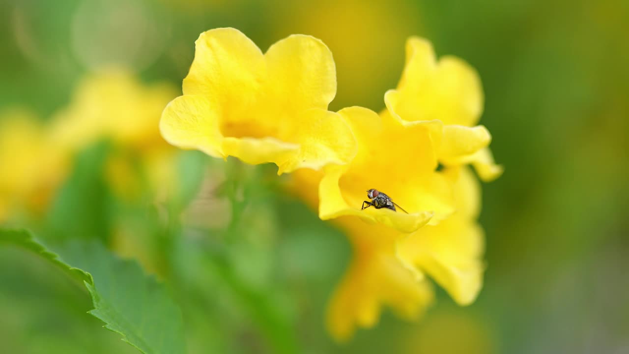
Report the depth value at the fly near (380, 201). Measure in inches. roughly 7.3 inches
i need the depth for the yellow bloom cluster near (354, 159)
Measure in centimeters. roughly 18.8 centimeters
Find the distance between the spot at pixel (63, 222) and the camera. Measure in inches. roughly 9.4 inches
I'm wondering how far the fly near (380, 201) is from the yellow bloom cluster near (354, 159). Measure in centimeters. roughly 1.0 centimeters
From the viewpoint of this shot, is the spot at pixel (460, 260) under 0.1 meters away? no
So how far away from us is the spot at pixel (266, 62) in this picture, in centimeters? roughly 18.6 centimeters
